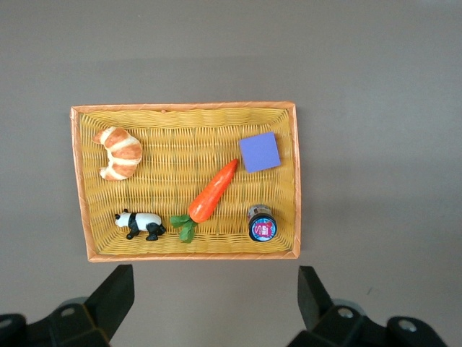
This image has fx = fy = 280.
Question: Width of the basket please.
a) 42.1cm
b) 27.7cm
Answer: b)

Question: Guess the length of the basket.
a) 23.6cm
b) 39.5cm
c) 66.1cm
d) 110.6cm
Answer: b)

